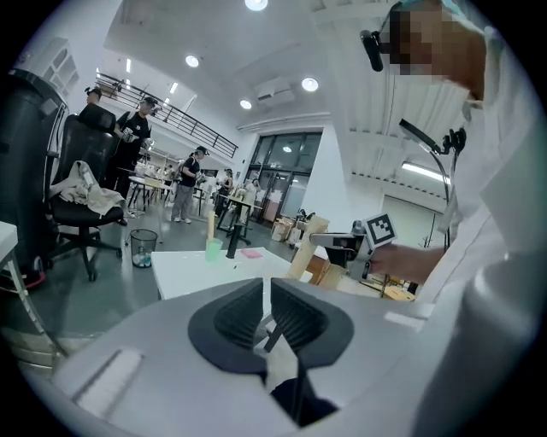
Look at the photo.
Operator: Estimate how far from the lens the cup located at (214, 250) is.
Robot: The depth is 20 inches.
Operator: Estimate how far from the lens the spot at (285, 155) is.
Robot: The depth is 202 inches.
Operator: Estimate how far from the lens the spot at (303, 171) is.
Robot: The depth is 179 inches.
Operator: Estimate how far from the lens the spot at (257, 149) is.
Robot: The depth is 235 inches.
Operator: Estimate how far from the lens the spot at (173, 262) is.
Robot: The depth is 15 inches.
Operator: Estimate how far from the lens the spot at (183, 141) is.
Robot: The depth is 169 inches.
